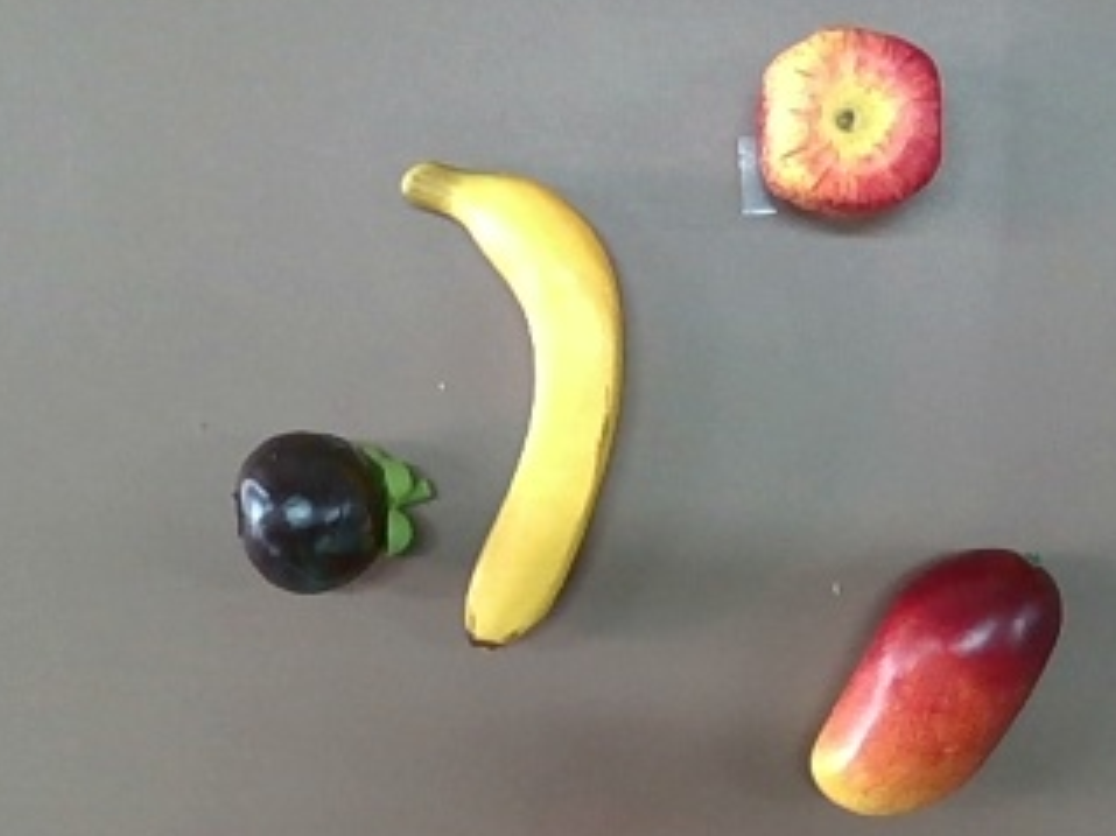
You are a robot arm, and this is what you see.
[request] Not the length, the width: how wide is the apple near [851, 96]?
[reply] 6.2 cm
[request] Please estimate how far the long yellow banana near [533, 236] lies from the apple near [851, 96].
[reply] 13.0 cm
